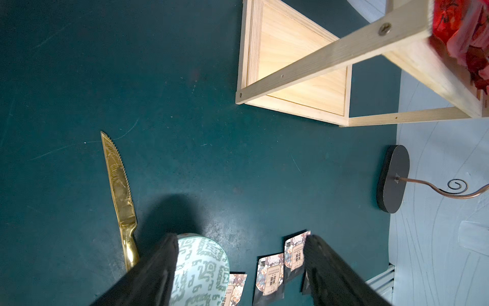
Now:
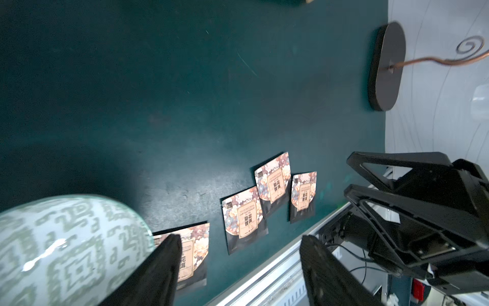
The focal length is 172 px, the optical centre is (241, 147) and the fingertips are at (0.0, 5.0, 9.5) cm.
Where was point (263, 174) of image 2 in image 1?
[290, 245]
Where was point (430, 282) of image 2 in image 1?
out of view
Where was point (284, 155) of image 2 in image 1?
[307, 233]
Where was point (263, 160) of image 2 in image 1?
[292, 233]
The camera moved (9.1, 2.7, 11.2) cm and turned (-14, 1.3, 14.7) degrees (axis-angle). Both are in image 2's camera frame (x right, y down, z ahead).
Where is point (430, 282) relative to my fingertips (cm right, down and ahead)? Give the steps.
Same point in image 1: out of view, so can't triangulate
Depth by eye ≈ 19.5 cm
Right of the camera ≈ 21.5 cm
Down from the camera ≈ 14.4 cm
Offset = (right, down, depth) − fingertips = (21.5, 14.4, 19.5) − (0.0, 5.0, 9.5) = (21.5, 9.4, 10.0) cm
Would closing now pinch that exact spot? no
